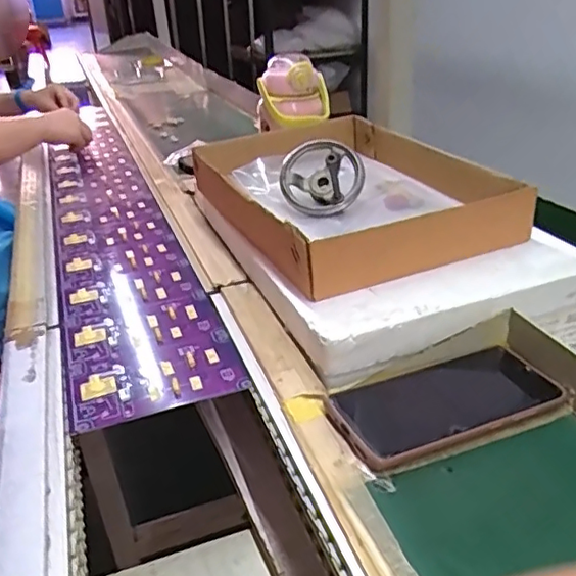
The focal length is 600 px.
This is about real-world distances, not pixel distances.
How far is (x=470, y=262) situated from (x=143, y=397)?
1.054 feet

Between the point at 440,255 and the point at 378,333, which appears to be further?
the point at 440,255

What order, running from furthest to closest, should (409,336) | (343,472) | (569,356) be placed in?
1. (409,336)
2. (569,356)
3. (343,472)

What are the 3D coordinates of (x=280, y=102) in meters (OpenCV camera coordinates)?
(-0.012, -0.284, 0.915)

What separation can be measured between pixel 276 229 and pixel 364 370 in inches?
6.02

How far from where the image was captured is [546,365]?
46.1 centimetres

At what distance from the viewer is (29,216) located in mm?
893

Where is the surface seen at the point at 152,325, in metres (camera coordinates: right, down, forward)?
(-0.132, 0.036, 0.582)

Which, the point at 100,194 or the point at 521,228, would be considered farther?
the point at 100,194

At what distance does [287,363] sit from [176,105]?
1.465m

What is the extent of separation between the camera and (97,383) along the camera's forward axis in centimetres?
50.4

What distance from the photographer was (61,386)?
50.6 cm

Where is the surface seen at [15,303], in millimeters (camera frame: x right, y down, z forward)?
(-285, 17, 626)

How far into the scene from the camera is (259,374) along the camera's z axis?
488mm

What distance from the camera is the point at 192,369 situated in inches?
20.24

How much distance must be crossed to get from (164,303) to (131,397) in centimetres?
15.7

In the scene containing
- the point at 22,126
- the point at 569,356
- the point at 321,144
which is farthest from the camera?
the point at 22,126

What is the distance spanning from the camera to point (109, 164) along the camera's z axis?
45.74 inches

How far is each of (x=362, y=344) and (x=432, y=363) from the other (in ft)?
0.195

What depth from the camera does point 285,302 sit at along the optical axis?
56.0 cm

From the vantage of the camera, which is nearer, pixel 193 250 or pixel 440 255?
pixel 440 255

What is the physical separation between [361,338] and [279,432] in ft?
0.329

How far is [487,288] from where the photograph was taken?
1.730 ft
